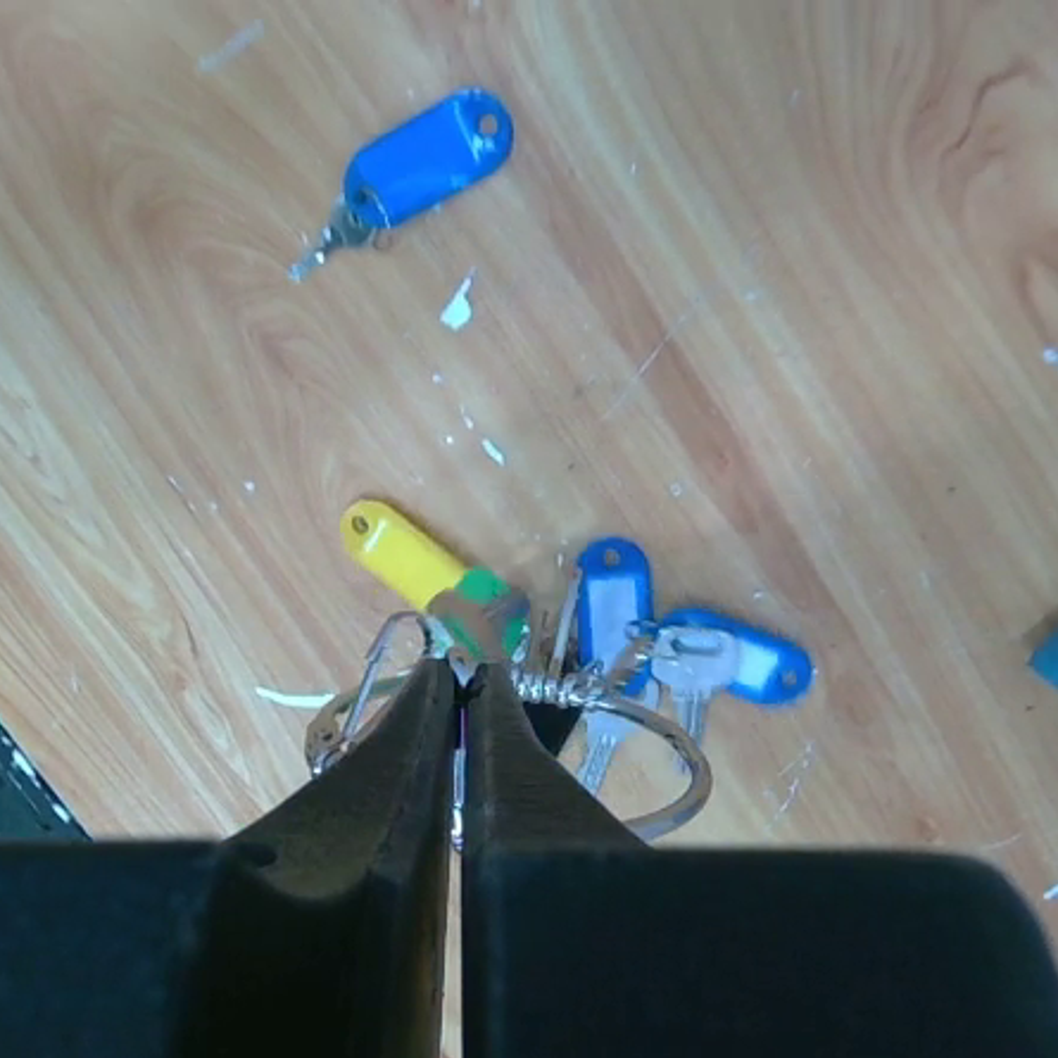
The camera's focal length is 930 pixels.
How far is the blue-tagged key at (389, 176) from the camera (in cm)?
24.7
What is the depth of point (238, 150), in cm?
26.0
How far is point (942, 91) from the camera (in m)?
0.225
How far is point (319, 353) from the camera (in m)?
0.273
